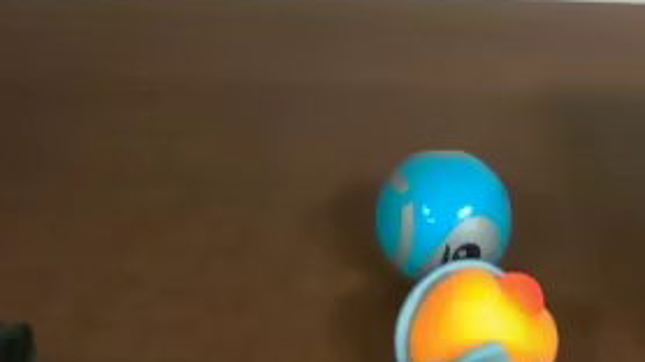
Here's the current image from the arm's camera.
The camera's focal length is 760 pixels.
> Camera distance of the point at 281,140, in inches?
around 17.8 in
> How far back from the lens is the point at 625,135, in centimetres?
around 43.4 cm
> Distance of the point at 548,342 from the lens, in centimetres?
around 26.9 cm
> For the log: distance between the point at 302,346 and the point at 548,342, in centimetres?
around 10.6 cm
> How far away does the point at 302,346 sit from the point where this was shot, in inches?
around 12.9 in
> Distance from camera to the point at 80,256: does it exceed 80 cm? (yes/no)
no
